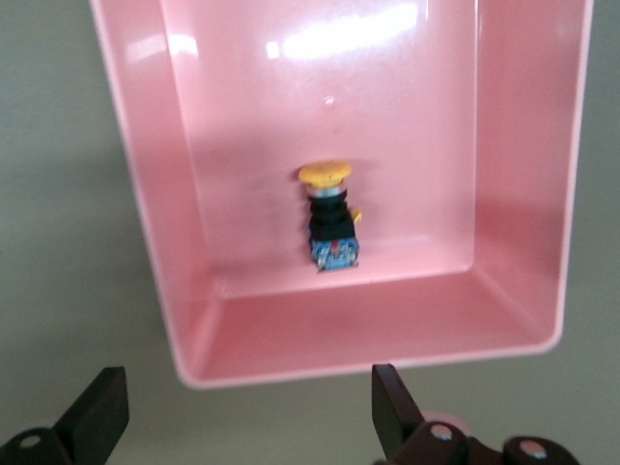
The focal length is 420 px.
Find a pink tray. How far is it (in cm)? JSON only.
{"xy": [431, 73], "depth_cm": 30.1}
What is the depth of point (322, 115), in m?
0.312
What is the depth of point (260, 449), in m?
0.411
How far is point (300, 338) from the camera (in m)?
0.300
